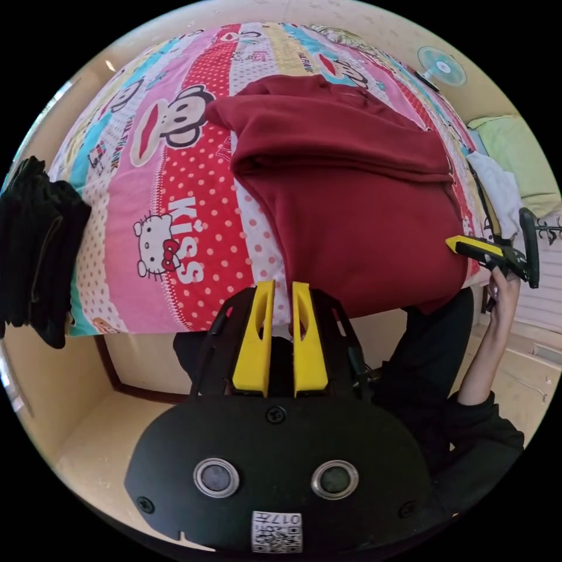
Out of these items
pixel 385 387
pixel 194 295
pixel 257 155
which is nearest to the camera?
pixel 257 155

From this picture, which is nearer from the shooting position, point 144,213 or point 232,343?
point 232,343

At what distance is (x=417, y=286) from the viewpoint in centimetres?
24.0

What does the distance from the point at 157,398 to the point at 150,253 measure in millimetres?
1135

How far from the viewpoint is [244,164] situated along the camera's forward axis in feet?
0.498

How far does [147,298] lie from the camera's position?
178 millimetres

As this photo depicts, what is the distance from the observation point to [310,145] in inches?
5.77

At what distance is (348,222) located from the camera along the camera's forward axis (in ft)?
0.650

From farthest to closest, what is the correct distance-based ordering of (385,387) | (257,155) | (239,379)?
(385,387) > (257,155) > (239,379)

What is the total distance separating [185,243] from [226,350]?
15.8 centimetres

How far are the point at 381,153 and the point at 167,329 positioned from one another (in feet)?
1.371

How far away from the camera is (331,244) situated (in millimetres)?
200

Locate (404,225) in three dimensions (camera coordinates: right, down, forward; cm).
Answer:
(19.8, -9.9, 21.3)

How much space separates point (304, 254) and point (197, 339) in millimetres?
201

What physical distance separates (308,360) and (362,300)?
19.5 centimetres

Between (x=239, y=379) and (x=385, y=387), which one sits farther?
(x=385, y=387)

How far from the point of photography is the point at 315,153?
0.518 feet

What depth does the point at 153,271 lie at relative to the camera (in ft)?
0.566

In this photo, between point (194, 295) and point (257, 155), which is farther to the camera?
point (194, 295)

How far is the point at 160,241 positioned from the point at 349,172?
27.3 cm

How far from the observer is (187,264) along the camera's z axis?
0.583ft

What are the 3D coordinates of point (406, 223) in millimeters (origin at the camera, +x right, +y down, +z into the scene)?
(203, -103, 213)

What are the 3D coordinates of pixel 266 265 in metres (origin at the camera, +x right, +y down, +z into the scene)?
(-0.019, -0.026, 0.195)
